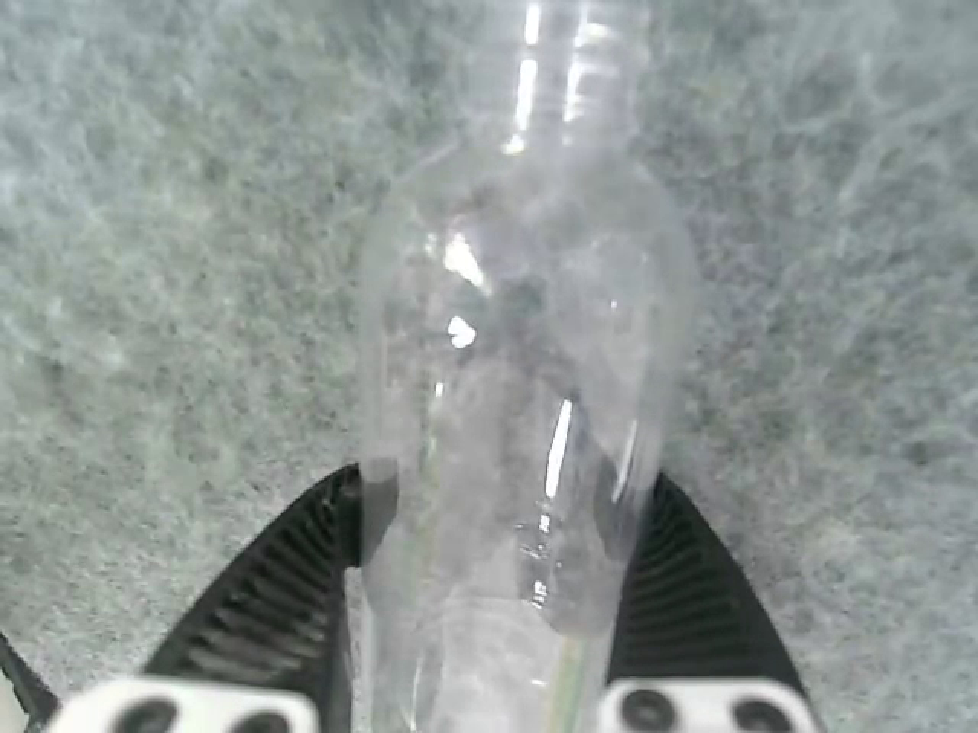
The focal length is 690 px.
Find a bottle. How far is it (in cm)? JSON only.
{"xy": [527, 278], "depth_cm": 10.0}
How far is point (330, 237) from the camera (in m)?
0.112
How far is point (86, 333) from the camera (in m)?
0.128
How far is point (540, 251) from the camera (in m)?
0.098
